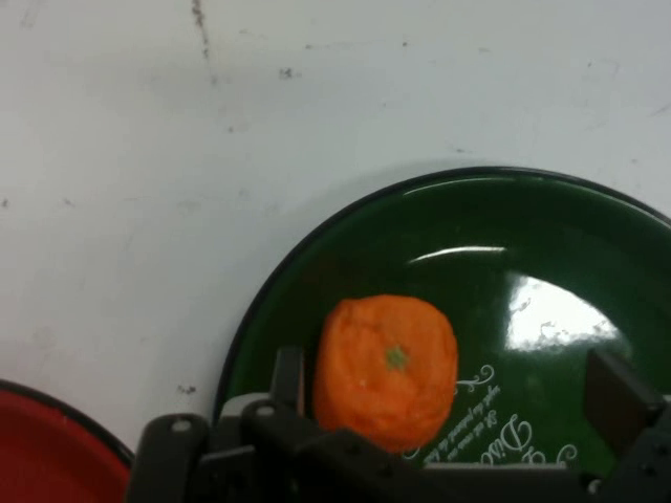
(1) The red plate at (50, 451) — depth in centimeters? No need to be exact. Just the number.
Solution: 24
